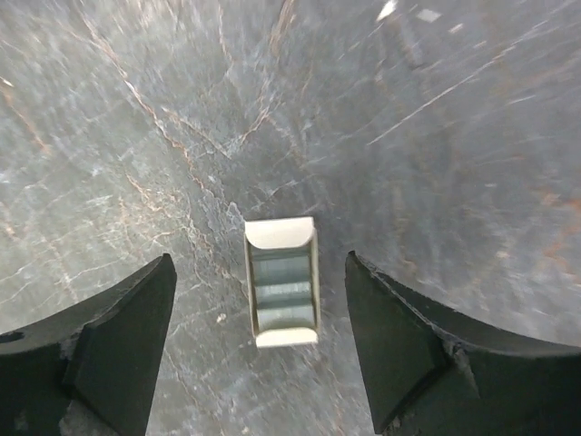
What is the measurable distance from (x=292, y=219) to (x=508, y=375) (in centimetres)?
12.2

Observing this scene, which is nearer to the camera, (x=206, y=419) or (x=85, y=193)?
(x=85, y=193)

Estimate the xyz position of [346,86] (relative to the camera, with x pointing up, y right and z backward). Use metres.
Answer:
(0.056, 0.024, -0.170)

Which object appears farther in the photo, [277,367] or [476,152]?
[277,367]

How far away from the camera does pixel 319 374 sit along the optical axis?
0.694 ft

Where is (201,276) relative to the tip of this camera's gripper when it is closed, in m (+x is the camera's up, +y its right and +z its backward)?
(-0.011, -0.032, -0.040)

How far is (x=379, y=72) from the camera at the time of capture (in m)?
0.169

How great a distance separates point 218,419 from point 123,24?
201mm

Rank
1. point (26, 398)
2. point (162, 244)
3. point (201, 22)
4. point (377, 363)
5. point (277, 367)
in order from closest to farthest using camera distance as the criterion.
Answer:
point (26, 398)
point (377, 363)
point (201, 22)
point (162, 244)
point (277, 367)

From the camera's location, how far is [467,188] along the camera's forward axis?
0.188 metres

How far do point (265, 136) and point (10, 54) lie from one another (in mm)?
111

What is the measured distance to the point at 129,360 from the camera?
96 millimetres

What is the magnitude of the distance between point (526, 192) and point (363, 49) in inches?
4.03

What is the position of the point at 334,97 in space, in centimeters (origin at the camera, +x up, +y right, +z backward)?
(5.2, 1.9, -17.1)

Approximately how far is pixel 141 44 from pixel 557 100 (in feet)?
0.595

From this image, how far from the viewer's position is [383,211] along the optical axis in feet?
0.616

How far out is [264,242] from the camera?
0.168m

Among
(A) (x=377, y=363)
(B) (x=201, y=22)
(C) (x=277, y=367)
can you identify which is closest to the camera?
(A) (x=377, y=363)

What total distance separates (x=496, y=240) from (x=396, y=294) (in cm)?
11.9

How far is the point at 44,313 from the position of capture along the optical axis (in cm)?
18.7

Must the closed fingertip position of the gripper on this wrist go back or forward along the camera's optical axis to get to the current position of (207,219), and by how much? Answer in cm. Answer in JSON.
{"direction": "forward", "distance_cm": 3.2}

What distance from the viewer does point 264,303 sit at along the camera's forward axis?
0.184m

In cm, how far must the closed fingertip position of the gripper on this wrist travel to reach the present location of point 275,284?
3.8

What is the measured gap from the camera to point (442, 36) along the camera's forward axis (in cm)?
16.8

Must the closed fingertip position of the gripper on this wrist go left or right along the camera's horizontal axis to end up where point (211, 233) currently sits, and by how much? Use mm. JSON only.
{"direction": "left", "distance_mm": 26}

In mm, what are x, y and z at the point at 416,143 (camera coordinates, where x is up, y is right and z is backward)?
(33, 56, -180)

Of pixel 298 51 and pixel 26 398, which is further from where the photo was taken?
pixel 298 51
